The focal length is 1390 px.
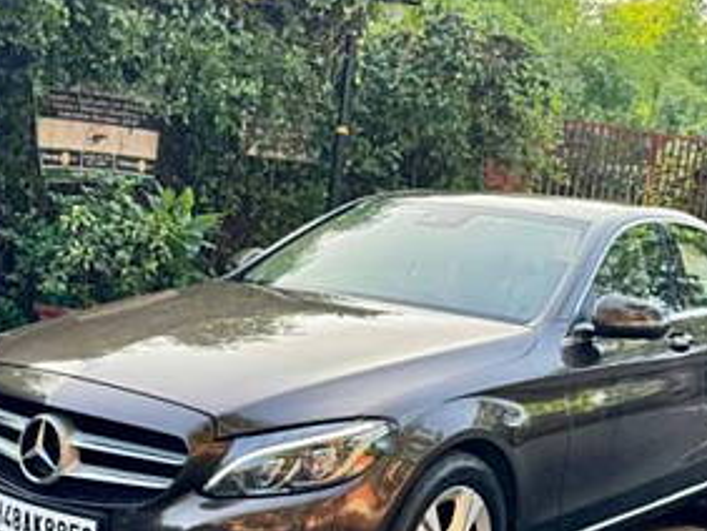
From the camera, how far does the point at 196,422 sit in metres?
3.95

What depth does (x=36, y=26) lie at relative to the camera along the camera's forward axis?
974cm

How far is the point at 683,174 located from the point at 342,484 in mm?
11658

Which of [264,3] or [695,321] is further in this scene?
[264,3]

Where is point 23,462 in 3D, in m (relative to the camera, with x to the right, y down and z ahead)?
(-0.98, 0.59, 4.15)

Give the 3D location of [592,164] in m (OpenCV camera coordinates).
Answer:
(2.45, -1.04, 14.25)

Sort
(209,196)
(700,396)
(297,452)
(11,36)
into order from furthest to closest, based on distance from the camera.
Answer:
(209,196) → (11,36) → (700,396) → (297,452)

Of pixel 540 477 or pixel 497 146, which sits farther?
pixel 497 146

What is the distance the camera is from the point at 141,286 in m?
10.1

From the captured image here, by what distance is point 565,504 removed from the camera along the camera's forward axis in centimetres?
485

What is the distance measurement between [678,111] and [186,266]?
19.2m

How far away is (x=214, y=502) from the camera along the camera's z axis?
3.89 m

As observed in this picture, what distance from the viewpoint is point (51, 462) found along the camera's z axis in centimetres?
410

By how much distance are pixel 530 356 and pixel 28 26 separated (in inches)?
240

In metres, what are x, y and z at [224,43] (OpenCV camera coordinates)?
(-1.02, -1.75, 11.14)

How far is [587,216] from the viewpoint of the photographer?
5.70 metres

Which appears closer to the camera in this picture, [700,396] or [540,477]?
[540,477]

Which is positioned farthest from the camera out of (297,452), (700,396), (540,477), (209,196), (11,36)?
(209,196)

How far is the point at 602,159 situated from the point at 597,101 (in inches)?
604

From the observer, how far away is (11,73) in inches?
391

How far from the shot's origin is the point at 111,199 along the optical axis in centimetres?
1030

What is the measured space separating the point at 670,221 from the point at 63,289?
193 inches

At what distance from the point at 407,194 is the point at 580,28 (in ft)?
132
